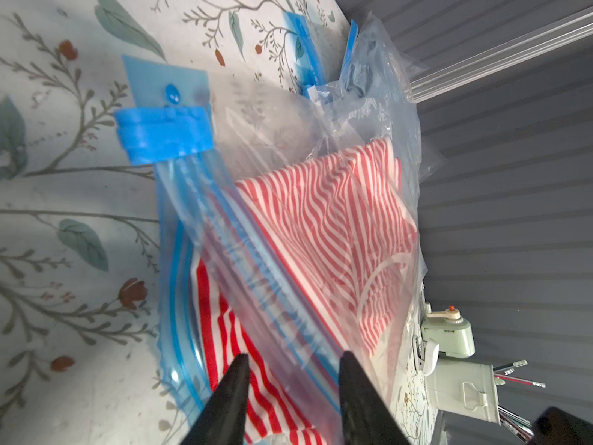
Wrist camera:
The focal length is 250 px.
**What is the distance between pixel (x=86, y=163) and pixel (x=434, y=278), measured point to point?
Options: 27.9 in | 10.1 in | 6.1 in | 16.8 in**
27.9 in

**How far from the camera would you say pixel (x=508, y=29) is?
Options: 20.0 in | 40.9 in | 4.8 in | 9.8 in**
20.0 in

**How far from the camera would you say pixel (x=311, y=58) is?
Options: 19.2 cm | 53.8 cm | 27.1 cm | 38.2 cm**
27.1 cm

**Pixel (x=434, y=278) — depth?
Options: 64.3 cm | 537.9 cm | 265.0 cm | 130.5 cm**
64.3 cm

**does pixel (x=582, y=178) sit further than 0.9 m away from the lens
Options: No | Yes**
No

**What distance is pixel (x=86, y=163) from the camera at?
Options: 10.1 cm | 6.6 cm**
10.1 cm

